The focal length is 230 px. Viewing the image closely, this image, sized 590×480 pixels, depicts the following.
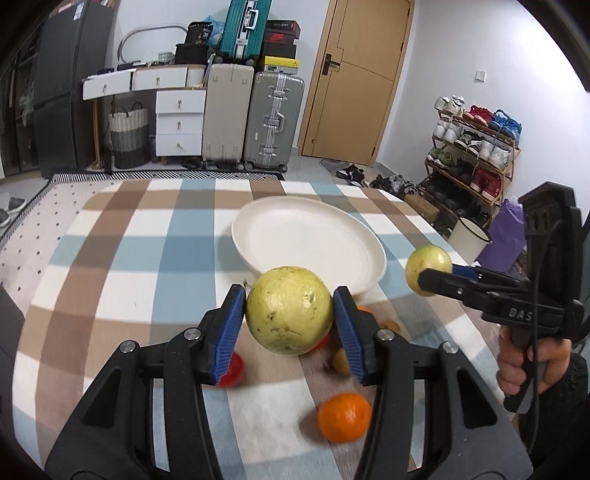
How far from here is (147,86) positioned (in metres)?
1.247

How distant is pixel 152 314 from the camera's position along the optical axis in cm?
22.0

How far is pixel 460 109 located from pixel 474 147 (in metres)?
0.379

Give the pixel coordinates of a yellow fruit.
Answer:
(290,310)

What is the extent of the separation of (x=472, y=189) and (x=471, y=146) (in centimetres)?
34.2

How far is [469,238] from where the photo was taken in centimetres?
115.3

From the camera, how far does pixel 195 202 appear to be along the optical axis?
0.422 metres

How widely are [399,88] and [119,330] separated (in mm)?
3172

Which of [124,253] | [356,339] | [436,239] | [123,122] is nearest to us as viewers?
[356,339]

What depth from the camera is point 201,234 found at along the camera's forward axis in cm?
35.3

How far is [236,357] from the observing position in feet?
0.596

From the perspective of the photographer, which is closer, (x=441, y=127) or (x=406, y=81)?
(x=441, y=127)

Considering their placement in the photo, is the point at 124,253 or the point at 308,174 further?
the point at 308,174

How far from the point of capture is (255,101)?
1.536 meters

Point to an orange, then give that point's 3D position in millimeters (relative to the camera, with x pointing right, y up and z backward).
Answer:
(343, 416), at (47, -156, -140)

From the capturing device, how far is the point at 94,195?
14.51 inches

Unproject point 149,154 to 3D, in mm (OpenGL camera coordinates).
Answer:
(-1288, 710, -1725)

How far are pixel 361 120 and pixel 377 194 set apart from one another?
221.4cm

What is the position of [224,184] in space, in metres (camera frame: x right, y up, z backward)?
(-0.149, 0.110, -0.502)
